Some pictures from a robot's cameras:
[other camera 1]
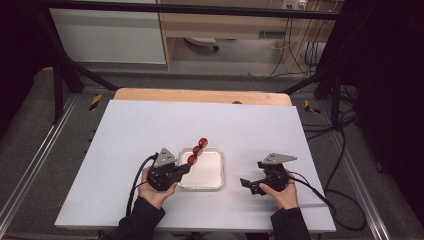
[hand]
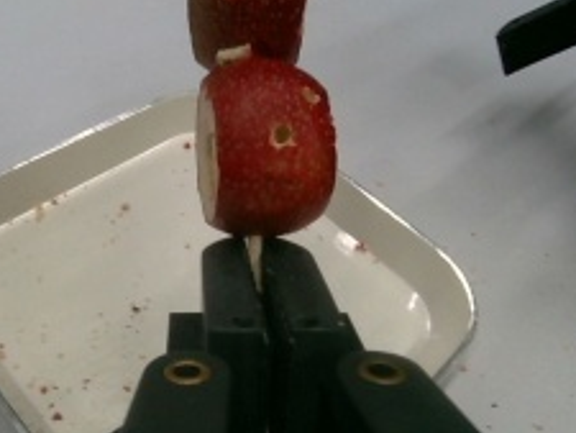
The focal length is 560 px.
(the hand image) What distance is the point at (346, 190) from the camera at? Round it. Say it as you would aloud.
Twenty-three centimetres
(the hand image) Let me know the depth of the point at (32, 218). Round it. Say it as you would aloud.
Nineteen centimetres
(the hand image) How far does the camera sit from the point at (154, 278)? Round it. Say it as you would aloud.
Nineteen centimetres
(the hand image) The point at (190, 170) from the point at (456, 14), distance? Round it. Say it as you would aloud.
Twenty-five centimetres
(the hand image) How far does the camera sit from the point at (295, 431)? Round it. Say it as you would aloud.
Seven centimetres
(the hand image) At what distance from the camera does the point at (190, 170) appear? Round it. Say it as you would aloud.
Twenty-three centimetres
